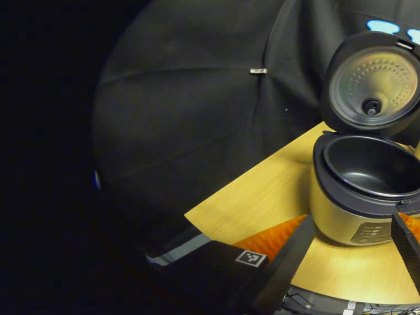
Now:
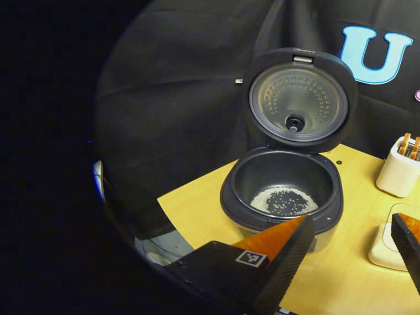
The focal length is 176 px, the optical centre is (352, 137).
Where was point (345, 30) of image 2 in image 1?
[369, 23]
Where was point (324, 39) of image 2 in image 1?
[346, 31]
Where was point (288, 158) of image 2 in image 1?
[361, 143]
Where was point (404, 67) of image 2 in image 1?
out of view
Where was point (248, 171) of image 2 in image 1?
[327, 158]
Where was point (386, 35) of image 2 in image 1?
[409, 31]
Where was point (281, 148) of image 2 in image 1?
[351, 133]
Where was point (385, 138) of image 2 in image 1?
[409, 126]
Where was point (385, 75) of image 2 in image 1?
hidden
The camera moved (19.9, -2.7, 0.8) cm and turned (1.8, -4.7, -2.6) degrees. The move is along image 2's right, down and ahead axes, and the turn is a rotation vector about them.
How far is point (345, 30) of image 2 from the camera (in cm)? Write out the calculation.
Same point in image 1: (369, 23)
Lens distortion: too large to triangulate
Depth by eye ≈ 69.6 cm
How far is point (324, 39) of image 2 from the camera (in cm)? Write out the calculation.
Same point in image 1: (346, 31)
Lens distortion: too large to triangulate
Depth by eye ≈ 73.5 cm
